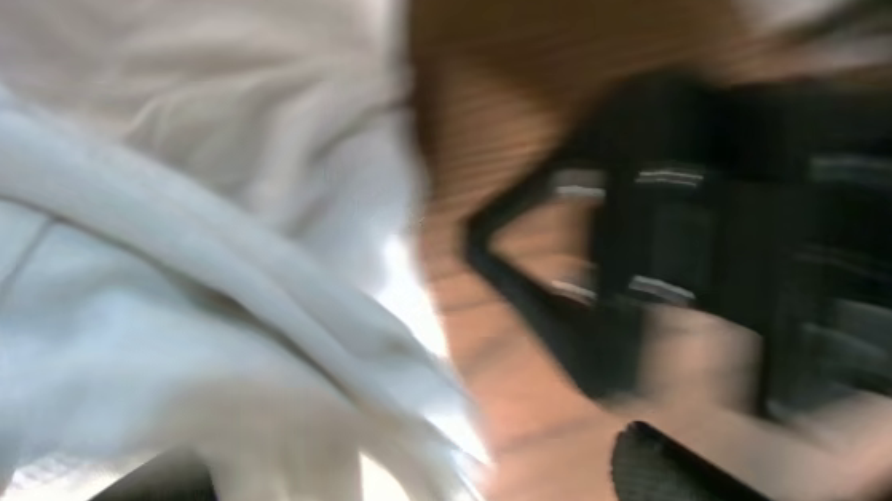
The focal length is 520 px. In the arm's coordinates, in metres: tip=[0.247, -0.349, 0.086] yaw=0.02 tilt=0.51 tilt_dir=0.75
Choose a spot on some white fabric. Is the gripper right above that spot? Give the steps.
White fabric: at (146, 316)
Going straight down, the gripper lands at: (319, 329)
Offset right in the image ≈ -0.055 m
Offset up in the image ≈ 0.008 m
Image right, in the arm's axes = (cos(yaw), sin(yaw)) = (cos(0.02), sin(0.02)) = (1.000, 0.020)
Image up, in the arm's axes = (-sin(yaw), cos(yaw)) = (-0.020, 1.000)
Move = offset right * image right + offset up * image up = -0.055 * (1.000, 0.020) + 0.008 * (-0.020, 1.000) = (-0.055, 0.007) m
Goal = tip + move = (0.247, -0.349) + (-0.055, 0.007) = (0.192, -0.342) m
Length of the move = sqrt((-0.055)^2 + 0.007^2) = 0.055 m
Lined up (within 0.02 m)? 0.055 >= 0.02, so no
